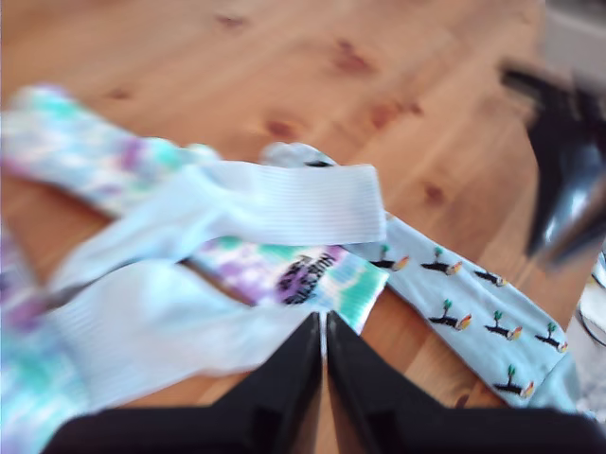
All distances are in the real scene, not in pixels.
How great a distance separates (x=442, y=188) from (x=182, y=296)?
9.88 inches

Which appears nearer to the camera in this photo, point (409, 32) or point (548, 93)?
point (548, 93)

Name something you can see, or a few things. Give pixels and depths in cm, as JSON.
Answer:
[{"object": "plain light blue sock", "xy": [276, 202], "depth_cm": 33.2}, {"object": "bird-print sock", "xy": [464, 303], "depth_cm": 32.1}]

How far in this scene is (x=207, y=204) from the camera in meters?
0.313

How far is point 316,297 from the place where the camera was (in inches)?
11.64

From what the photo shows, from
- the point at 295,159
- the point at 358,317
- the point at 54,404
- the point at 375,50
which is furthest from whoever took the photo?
the point at 375,50

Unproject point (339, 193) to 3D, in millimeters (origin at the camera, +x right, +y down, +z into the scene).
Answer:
(24, -31, 336)

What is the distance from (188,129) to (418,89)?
0.805ft

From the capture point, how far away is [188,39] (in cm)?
42.1

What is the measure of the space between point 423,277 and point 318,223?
91 millimetres

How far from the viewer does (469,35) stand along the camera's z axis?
1.734ft

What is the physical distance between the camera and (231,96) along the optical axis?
394mm

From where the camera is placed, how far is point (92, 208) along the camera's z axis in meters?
0.310

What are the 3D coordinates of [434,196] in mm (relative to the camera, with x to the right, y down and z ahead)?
(112, -32, 385)

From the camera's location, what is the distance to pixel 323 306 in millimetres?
292

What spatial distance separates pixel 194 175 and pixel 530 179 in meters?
0.321

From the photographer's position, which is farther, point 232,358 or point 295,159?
point 295,159

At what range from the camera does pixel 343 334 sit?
0.113 m
